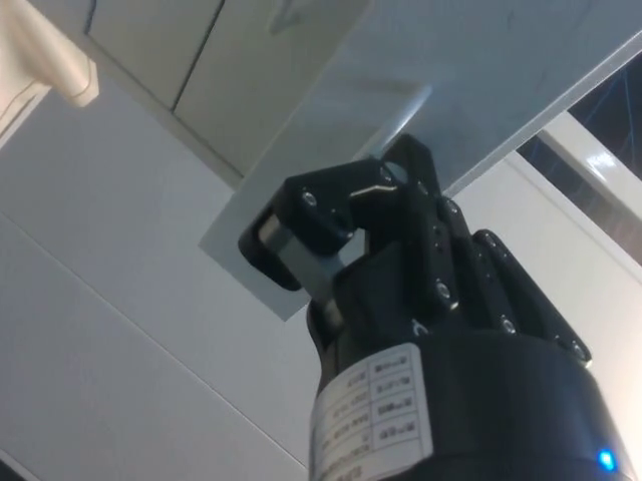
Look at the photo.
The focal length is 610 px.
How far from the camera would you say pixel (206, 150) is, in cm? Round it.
Pixel (206, 150) is at a depth of 43 cm.
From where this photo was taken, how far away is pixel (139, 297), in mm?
From the viewpoint of this photo, pixel (139, 297) is 1300 mm away.
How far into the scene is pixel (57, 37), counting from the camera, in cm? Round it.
Pixel (57, 37) has a depth from the camera of 53 cm.
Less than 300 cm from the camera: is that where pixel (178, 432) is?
yes
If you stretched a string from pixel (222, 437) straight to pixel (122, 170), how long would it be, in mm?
From pixel (222, 437) to pixel (122, 170) it is 608 mm.
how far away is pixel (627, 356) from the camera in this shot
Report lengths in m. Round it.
Pixel (627, 356) is at a depth of 1.34 m.
